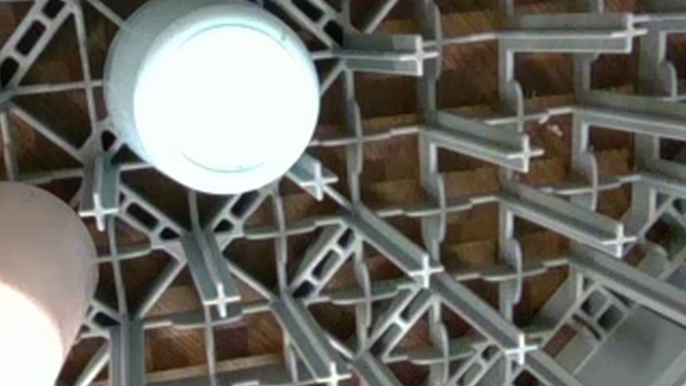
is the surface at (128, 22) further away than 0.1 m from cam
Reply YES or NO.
YES
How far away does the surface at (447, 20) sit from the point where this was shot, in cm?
34 cm.
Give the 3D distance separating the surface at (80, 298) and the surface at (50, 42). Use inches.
They're about 4 in apart.
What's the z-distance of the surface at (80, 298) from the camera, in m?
Maybe 0.25 m.
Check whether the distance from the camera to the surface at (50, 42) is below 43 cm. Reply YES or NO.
YES
